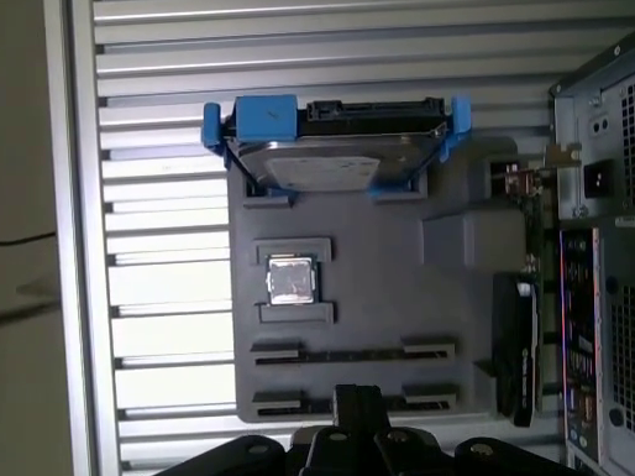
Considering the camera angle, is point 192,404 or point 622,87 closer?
point 622,87

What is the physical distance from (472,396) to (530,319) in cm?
10.2

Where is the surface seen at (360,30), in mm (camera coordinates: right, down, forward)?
(32, -157, 371)

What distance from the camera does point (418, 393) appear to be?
0.349 meters

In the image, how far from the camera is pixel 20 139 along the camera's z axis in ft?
3.866

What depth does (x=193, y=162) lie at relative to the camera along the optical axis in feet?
1.214

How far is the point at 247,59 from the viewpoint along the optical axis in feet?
1.220

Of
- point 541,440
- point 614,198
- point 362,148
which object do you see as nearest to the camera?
point 362,148

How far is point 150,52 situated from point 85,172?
0.103 metres

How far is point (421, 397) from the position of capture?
341 millimetres

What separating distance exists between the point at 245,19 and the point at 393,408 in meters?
0.310

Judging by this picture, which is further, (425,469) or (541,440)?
(541,440)

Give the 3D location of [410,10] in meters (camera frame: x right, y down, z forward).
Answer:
(0.071, -0.172, 0.371)

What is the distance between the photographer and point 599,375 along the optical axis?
1.022 ft

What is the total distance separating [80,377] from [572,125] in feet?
1.354

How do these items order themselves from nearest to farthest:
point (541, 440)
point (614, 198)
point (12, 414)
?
point (614, 198) → point (541, 440) → point (12, 414)

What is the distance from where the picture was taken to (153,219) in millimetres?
370

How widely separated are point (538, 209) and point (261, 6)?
24.9cm

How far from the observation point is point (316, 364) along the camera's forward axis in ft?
1.165

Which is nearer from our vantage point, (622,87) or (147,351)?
(622,87)

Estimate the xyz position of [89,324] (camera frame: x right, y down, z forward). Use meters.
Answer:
(-0.175, 0.066, 0.372)

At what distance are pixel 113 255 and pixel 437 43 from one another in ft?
0.964

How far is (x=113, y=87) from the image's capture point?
0.372m
